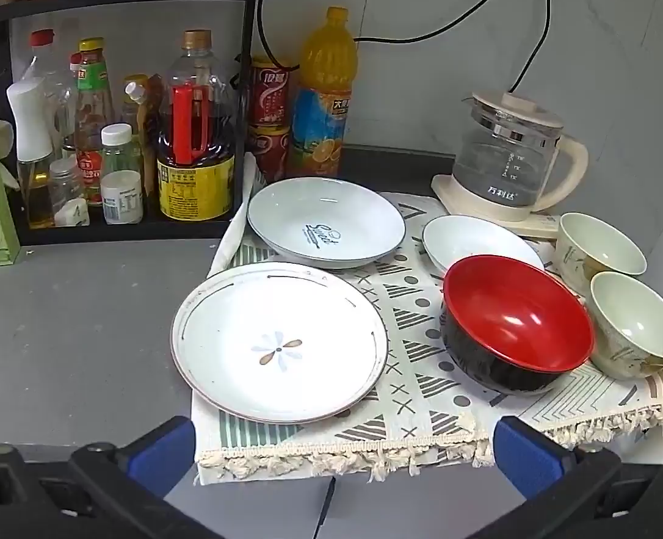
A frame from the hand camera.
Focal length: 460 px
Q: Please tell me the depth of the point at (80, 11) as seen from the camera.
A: 51.3 centimetres
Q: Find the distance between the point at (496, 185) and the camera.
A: 63.6 centimetres
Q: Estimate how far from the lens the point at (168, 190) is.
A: 52.9 centimetres
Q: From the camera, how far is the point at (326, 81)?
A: 59.6 centimetres
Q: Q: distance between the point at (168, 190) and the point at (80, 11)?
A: 33.4 centimetres
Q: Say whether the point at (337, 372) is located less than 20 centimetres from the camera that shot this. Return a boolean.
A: false
